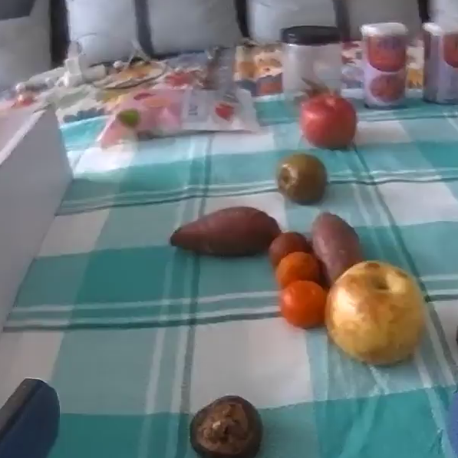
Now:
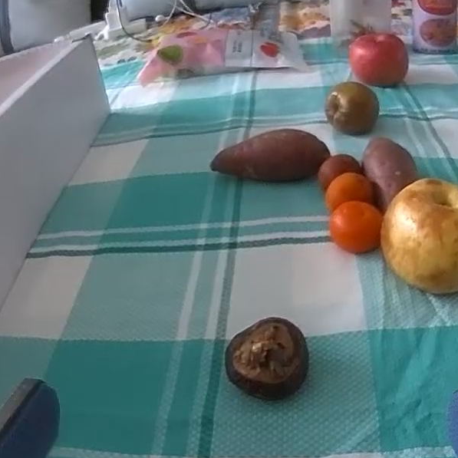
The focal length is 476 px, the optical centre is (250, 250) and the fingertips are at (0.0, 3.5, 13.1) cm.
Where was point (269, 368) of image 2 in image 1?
[228, 441]
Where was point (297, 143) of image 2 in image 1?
[249, 221]
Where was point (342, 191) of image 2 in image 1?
[290, 270]
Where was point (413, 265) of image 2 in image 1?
[354, 344]
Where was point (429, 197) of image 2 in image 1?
[368, 281]
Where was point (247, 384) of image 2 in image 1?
[210, 455]
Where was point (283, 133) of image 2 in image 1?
[236, 211]
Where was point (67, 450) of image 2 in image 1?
out of view
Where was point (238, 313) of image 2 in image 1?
[200, 386]
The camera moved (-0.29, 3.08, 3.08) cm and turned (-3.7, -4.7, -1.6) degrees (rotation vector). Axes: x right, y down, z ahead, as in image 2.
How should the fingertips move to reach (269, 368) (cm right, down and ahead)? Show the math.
Same point in image 1: (228, 441)
Lens distortion: too large to triangulate
Estimated depth ≈ 20.3 cm
Right of the camera = (x - centre x) · depth / focal length = (269 - 250) · 20.3 / 476 = 0.8 cm
Down from the camera = (y - centre y) · depth / focal length = (368 - 250) · 20.3 / 476 = 5.0 cm
Offset = (right, down, depth) - fingertips = (0.8, 5.0, 20.3) - (0.0, 3.5, 13.1) = (0.8, 1.5, 7.2) cm
Would the fingertips close on that exact spot? no
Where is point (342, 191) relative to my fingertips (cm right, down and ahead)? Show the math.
Same point in image 1: (290, 270)
Lens distortion: small
Without the rotation = (290, 270) rotated by (3.7, 4.7, 1.6) degrees = (329, 241)
Disparity in y = 241 - 191 = 50 px
Pixels from centre = 241 - 250 = -9 px
Depth = (focal length · move down - pixels from centre · move ahead) / disparity = (476 · 3.08 - (-9) · 3.08) / 50 = (1466.08 - (-27.72)) / 50 = 1493.8 / 50 = 29.9 cm
Right of the camera = (x - centre x) · depth / focal length = (342 - 250) · 29.9 / 476 = 5.8 cm
Down from the camera = (y - centre y) · depth / focal length = (191 - 250) · 29.9 / 476 = -3.7 cm
Offset = (right, down, depth) - fingertips = (5.8, -3.7, 29.9) - (0.0, 3.5, 13.1) = (5.8, -7.2, 16.8) cm
Would the fingertips close on that exact spot? no
